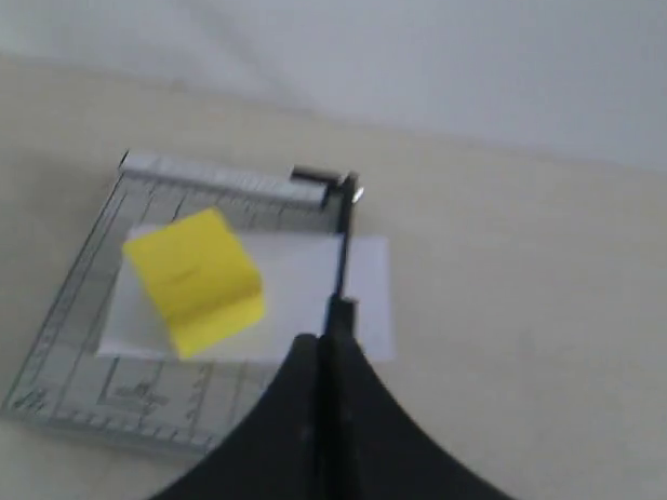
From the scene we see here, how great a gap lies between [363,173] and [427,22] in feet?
0.460

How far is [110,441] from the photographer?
313 mm

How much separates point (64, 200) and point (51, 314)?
0.438ft

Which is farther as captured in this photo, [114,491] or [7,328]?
[7,328]

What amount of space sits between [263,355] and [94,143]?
0.939ft

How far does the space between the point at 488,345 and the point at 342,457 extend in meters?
0.343

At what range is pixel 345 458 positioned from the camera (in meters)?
0.076

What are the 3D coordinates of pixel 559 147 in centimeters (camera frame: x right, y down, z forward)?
(21.8, -10.0, 51.8)

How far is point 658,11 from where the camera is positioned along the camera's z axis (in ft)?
1.275

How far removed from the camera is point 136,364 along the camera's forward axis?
0.336 m

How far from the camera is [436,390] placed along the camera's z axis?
14.85 inches

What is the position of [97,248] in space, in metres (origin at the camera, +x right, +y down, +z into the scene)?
(-0.169, -0.001, 0.382)

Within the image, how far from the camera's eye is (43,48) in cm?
54.5

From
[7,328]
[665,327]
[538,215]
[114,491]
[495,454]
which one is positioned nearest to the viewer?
[114,491]

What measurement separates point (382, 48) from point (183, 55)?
0.648 feet

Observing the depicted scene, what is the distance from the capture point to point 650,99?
1.487ft

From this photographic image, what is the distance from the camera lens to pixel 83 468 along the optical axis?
13.21 inches

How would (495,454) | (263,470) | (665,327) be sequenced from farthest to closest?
(665,327) → (495,454) → (263,470)

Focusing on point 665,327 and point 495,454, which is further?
point 665,327

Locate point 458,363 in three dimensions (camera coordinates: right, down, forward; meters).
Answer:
(0.090, 0.082, 0.390)

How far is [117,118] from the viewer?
51.5cm

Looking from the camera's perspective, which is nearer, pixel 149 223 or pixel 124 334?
pixel 124 334

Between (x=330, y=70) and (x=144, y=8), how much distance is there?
177 mm
